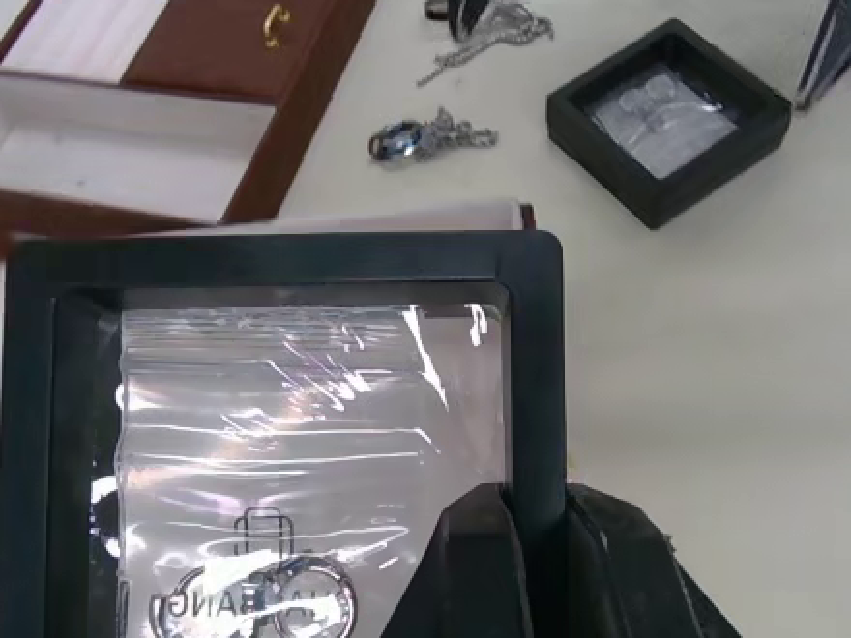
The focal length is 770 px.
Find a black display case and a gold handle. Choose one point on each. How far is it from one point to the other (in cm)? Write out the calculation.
Black display case: pixel (706, 118), depth ≈ 31.0 cm
Gold handle: pixel (277, 16), depth ≈ 33.1 cm
Gap across the image ≈ 18.8 cm
Depth gap = 33.1 - 31.0 = 2.1 cm
Distance = sqrt(gap across the image^2 + depth gap^2) = sqrt(18.8^2 + 2.1^2) = 18.9 cm
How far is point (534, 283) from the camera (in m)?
0.10
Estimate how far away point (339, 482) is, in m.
0.11
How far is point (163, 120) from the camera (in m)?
0.33
